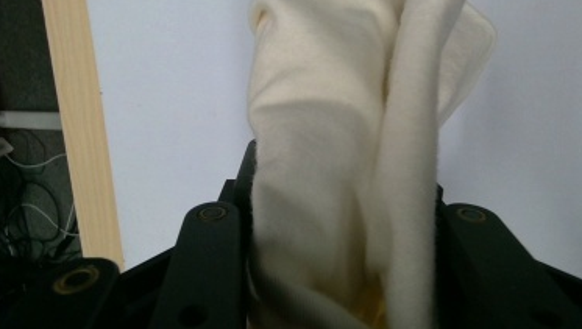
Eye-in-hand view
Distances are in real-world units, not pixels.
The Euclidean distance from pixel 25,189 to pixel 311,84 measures 71.6 inches.
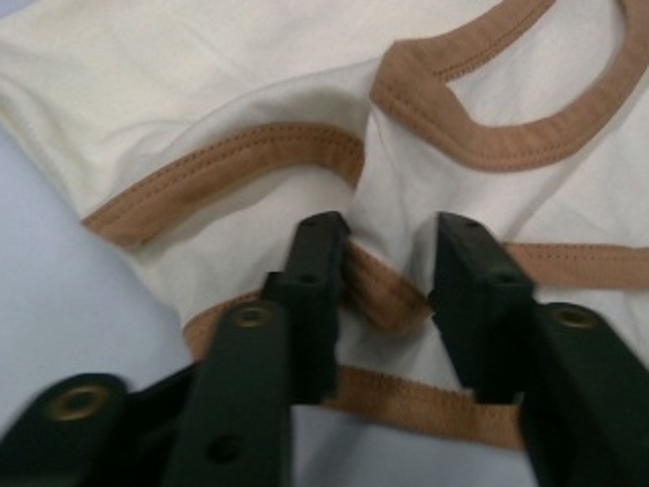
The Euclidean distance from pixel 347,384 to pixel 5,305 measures 3.4 inches.
